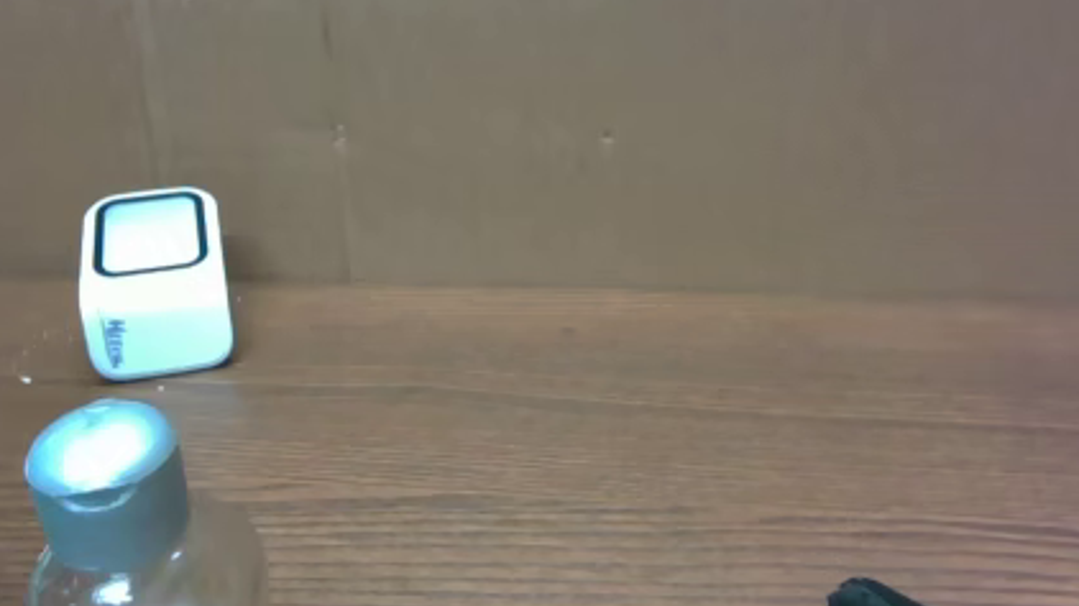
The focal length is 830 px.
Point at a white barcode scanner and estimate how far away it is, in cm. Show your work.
Location: (157, 318)
Edge pixels: (81, 293), (223, 274)
Span in the image = sqrt((223 - 81)**2 + (293 - 274)**2) = 143 px
True span ~ 8.6 cm
Depth = focal length * true span / span in the image = 830 * 8.6 / 143 = 49.9 cm
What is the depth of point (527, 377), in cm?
50.9
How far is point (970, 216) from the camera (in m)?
0.556
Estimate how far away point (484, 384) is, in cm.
50.5
